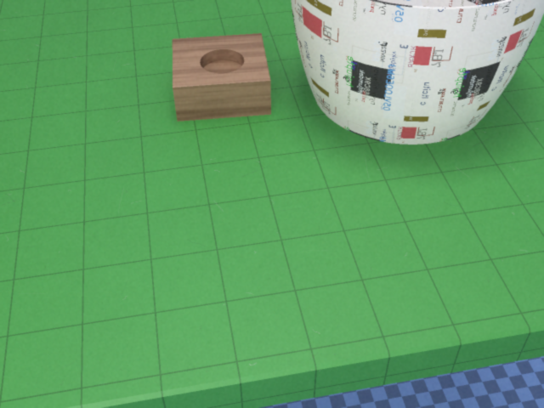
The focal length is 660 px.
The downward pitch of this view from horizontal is 44°.
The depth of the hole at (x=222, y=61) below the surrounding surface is 0.9 centimeters.
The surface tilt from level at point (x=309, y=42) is 83°.
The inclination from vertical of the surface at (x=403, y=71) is 6°.
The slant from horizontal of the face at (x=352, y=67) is 82°.
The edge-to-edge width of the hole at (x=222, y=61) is 3.1 centimeters.
